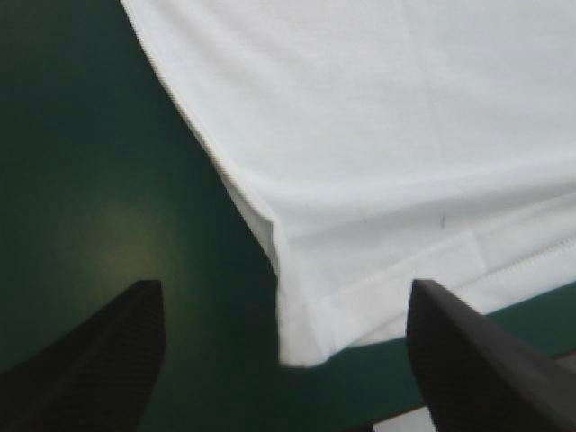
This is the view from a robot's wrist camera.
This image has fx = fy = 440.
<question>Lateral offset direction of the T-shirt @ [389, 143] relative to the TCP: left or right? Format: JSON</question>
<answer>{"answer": "right"}</answer>
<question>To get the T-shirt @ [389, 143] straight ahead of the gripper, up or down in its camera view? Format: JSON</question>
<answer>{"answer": "up"}</answer>
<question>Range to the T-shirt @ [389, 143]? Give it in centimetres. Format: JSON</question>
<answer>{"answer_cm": 21.1}</answer>
